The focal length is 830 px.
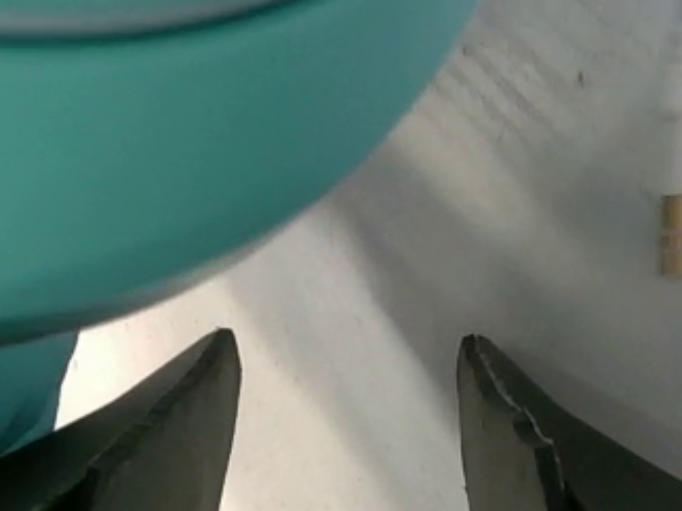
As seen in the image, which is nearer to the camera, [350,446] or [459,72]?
[459,72]

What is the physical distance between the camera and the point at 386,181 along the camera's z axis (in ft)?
0.529

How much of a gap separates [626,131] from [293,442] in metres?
0.110

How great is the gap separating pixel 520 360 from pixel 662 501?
0.066 m

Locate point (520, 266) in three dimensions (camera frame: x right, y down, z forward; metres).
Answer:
(0.030, 0.002, 0.138)

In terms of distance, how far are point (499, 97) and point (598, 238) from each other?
30 millimetres

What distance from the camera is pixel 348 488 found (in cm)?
18.0

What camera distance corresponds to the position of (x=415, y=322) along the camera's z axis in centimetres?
15.8

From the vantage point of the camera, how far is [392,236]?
0.161 m

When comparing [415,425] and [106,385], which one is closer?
[415,425]

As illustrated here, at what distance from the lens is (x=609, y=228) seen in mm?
124

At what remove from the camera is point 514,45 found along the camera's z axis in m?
0.135

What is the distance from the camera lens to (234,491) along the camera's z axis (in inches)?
8.52

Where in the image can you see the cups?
[70,62]

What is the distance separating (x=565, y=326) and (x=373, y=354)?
0.048m

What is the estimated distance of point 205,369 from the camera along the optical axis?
0.123 metres

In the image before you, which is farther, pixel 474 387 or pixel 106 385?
pixel 106 385

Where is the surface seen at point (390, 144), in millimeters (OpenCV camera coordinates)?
(10, -21, 159)
